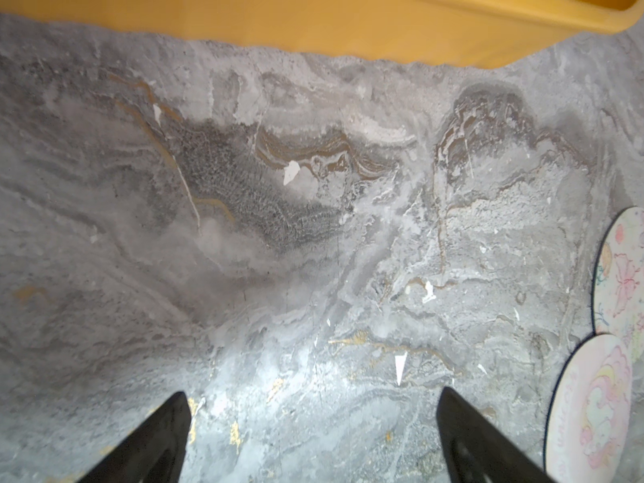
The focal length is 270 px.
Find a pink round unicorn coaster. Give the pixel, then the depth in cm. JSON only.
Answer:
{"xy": [591, 409], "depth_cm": 28.1}

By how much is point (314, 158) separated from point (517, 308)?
20.3 cm

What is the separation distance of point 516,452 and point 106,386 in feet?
0.46

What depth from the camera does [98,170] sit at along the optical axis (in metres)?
0.10

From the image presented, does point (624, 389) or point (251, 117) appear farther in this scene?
point (624, 389)

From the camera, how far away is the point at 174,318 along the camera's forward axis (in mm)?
116

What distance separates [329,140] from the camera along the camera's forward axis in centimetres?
14.5

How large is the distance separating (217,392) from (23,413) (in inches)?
2.67

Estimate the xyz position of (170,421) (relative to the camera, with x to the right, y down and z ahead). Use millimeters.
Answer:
(-46, 51, 80)

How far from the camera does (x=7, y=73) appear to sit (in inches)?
3.59

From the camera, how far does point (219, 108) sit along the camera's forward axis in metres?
0.12

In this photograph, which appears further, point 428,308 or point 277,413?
point 428,308

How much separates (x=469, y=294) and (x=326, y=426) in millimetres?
129

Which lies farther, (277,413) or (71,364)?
(277,413)

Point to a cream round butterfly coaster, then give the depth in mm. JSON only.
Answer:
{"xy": [629, 276], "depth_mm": 308}

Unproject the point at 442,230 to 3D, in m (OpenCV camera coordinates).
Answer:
(0.080, -0.007, 0.183)

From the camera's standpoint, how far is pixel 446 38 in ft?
0.43

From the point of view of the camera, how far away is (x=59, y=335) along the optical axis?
0.10 m

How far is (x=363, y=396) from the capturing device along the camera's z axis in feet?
0.53
